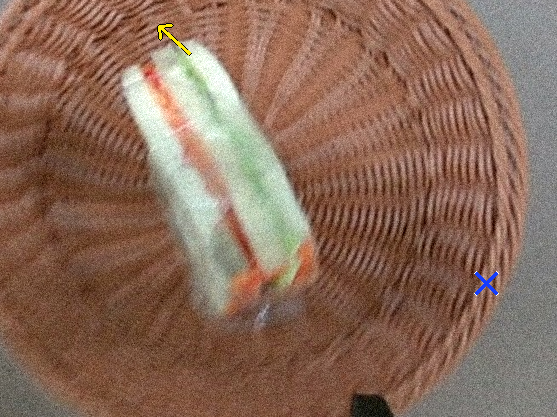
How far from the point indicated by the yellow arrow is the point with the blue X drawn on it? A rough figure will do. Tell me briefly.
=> Approximately 22 cm.
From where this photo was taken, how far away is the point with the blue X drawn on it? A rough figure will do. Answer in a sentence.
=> The depth is 35 cm.
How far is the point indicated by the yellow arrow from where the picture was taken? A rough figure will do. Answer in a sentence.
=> Its depth is about 35 cm.
